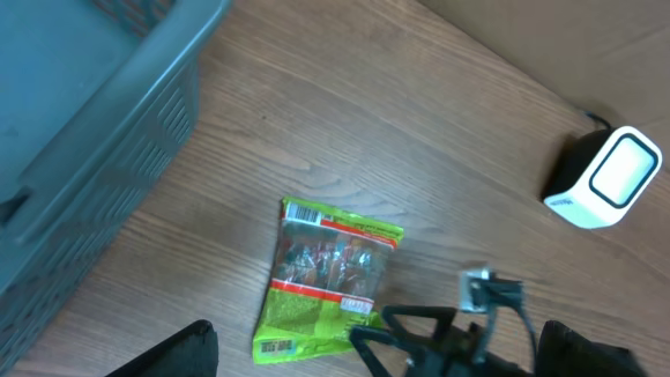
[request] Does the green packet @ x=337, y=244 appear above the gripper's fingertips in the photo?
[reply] yes
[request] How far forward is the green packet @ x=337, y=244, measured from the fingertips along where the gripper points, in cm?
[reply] 27.7 centimetres
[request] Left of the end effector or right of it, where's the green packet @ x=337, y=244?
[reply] left
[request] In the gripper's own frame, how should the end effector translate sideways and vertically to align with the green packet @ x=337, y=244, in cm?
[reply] left: 3.6 centimetres, then down: 14.1 centimetres
